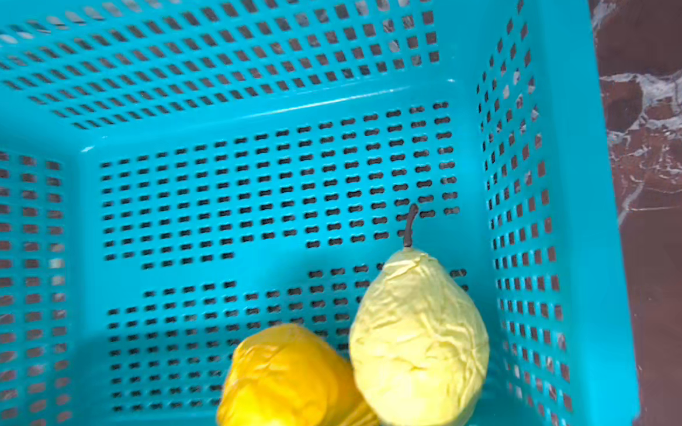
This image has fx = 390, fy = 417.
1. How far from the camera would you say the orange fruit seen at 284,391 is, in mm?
189
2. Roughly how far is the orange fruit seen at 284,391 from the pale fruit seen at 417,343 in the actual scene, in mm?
68
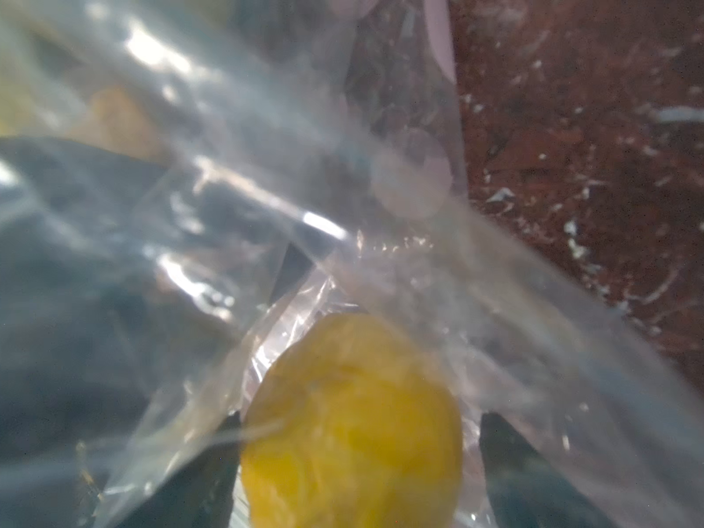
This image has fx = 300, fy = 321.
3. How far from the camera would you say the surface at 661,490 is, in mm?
83
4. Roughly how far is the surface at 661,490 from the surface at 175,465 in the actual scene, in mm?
166
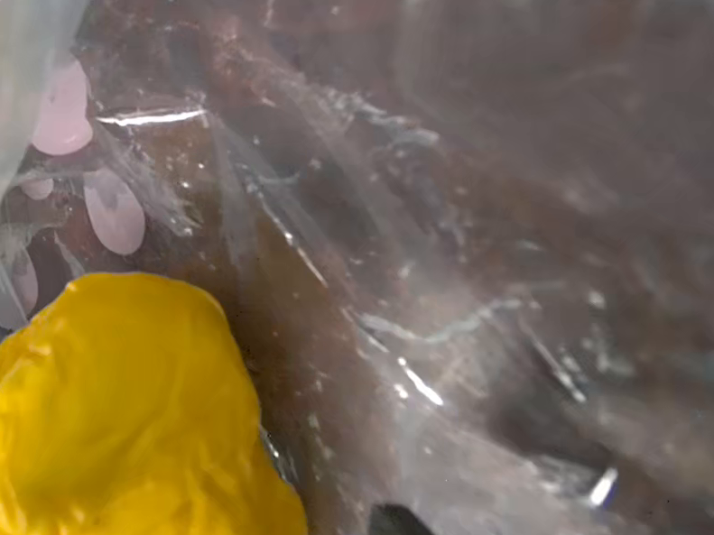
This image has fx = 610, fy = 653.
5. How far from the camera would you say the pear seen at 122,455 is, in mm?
114
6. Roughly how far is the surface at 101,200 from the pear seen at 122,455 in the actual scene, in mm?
74
